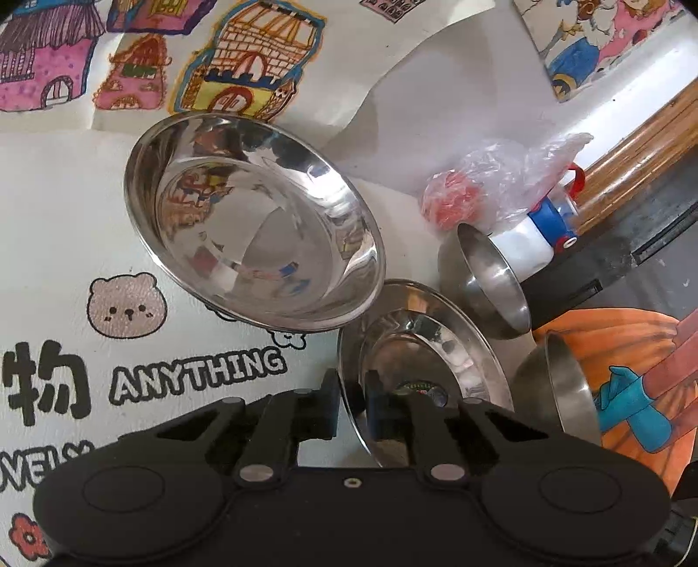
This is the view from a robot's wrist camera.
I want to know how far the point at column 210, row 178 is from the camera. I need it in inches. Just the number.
6.8
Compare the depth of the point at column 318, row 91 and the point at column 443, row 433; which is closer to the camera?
point at column 443, row 433
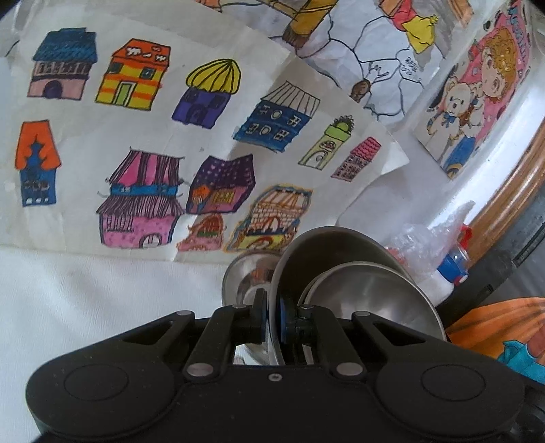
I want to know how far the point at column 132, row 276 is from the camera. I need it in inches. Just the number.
8.7
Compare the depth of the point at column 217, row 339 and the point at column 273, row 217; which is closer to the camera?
point at column 217, row 339
